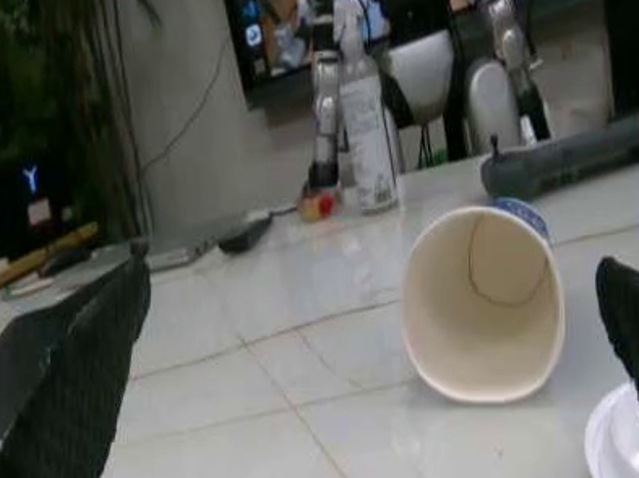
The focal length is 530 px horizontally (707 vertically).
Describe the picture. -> A paper cup lies on its side on a shiny white tiled surface between dark gripper fingers, with a bottle and robotic equipment behind it.
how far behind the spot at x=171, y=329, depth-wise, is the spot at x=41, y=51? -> 2.155 metres
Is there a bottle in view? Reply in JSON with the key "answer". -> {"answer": "yes"}
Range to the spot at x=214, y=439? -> 0.354 metres
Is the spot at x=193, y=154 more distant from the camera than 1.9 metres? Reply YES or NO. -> YES
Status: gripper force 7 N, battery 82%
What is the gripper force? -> The gripper force is 7 N.
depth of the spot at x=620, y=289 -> 0.110 metres
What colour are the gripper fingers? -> The gripper fingers are black.
